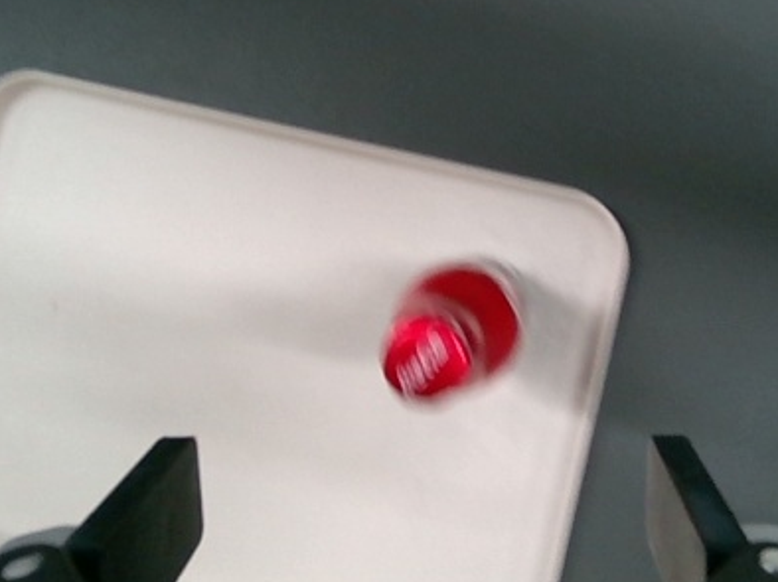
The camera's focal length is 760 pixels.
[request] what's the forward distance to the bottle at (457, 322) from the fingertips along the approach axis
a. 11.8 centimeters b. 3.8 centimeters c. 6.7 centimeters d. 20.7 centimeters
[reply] a
